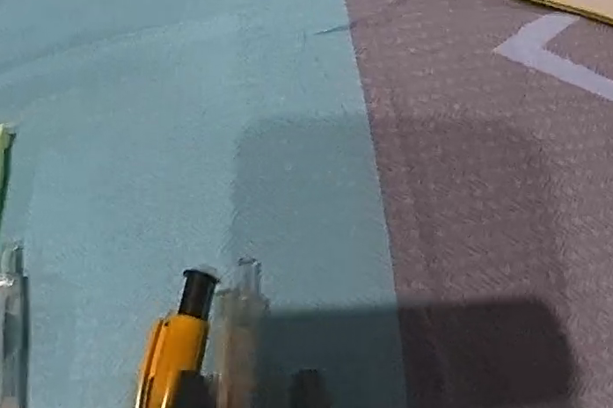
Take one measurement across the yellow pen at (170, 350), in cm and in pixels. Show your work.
Real span ≈ 1.5 cm
Edges: (147, 343), (202, 360)
Apparent span = √((202 - 147)² + (360 - 343)²) = 58 px
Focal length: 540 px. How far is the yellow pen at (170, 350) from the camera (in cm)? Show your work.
Depth = focal length × real span / apparent span = 540 × 1.5 / 58 = 14.0 cm
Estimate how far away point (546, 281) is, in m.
0.13
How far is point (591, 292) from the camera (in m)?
0.13
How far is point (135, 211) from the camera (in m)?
0.16
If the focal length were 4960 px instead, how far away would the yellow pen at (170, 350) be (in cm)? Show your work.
Depth = focal length × real span / apparent span = 4960 × 1.5 / 58 = 128.3 cm
